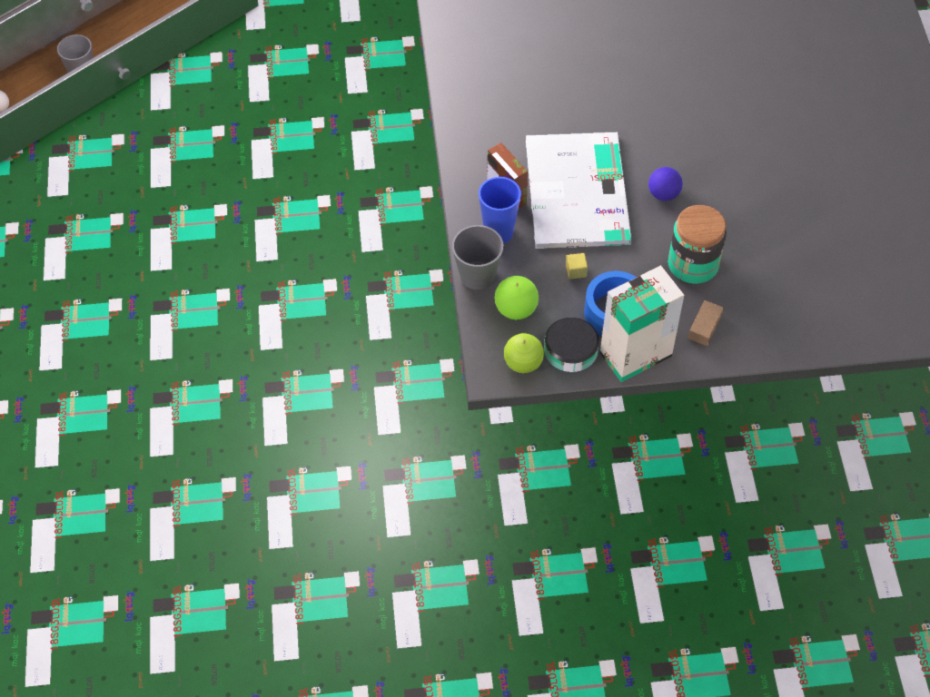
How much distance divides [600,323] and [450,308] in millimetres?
999

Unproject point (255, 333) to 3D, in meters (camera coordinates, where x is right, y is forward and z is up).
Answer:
(-0.454, 3.381, 0.033)

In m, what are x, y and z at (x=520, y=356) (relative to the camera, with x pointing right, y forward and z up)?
(0.086, 2.392, -0.012)

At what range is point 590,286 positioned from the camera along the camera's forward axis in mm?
2466

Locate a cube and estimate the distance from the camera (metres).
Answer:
(576,266), 2.509 metres

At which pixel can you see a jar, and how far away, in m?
(697, 244), 2.436 m

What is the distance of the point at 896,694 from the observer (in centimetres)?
294.0

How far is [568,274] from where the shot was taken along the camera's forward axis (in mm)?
2532

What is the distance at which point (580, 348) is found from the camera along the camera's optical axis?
241.9 cm

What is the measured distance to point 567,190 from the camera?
261.3 cm

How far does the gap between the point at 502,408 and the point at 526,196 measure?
2.564ft

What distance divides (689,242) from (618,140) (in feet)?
1.03

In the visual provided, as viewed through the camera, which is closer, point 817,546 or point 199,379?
point 817,546

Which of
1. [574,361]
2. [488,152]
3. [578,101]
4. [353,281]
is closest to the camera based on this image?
[574,361]

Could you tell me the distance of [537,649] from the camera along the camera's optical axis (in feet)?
9.81

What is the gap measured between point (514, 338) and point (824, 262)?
0.54m

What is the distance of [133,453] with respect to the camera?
126.93 inches

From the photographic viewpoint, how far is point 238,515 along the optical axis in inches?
123.90

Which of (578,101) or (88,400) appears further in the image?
(88,400)
